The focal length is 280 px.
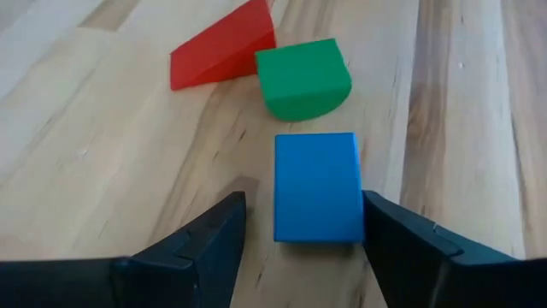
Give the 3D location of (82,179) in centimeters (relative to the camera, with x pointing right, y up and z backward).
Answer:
(-9.4, -1.2, -13.1)

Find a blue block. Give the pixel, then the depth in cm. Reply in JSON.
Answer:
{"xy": [316, 186], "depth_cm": 9.8}

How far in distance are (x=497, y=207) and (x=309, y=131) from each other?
0.082 m

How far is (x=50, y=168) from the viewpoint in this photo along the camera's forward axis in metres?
0.135

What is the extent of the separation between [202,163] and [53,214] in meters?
0.071

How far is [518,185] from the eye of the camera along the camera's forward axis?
11.1 centimetres

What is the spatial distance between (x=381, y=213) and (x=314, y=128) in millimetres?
58

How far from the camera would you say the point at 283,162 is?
0.336 feet

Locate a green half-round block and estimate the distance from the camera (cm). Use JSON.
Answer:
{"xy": [304, 77], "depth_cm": 12.2}

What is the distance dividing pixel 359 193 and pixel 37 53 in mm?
214

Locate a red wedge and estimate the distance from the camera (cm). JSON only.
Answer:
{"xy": [224, 52], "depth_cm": 14.1}

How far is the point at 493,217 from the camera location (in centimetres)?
10.7

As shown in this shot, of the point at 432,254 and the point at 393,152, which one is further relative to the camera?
the point at 393,152

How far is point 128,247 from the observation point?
114 millimetres

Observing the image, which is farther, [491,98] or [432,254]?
[491,98]

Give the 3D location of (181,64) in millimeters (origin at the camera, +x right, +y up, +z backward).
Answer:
(-53, 49, -151)

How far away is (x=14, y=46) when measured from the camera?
7.14 inches

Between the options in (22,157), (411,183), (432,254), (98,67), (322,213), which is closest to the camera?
(432,254)

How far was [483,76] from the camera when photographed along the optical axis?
137 millimetres

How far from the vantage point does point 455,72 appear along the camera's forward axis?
140 millimetres
